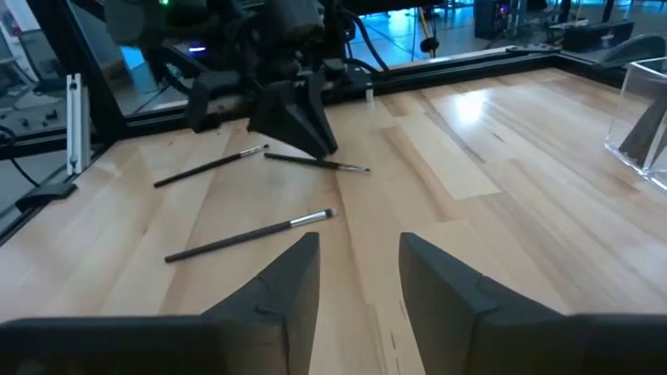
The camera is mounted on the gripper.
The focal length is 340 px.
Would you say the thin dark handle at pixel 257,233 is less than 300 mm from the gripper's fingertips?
yes

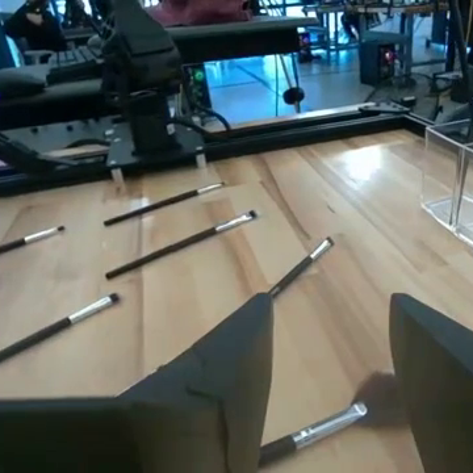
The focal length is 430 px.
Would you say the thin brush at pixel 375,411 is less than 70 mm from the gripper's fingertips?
no

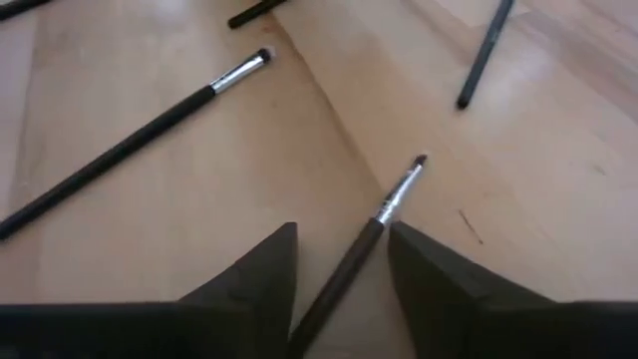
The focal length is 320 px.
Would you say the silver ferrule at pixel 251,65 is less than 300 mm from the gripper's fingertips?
yes

